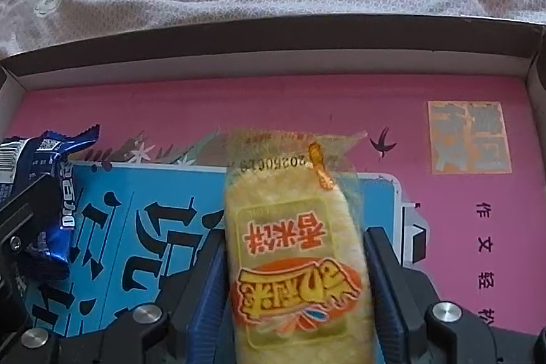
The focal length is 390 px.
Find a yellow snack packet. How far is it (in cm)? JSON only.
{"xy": [301, 294], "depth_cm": 9.3}
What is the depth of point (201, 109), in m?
0.17
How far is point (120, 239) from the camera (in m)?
0.15
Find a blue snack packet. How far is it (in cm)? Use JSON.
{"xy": [19, 160], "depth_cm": 14.6}
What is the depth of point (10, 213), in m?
0.11
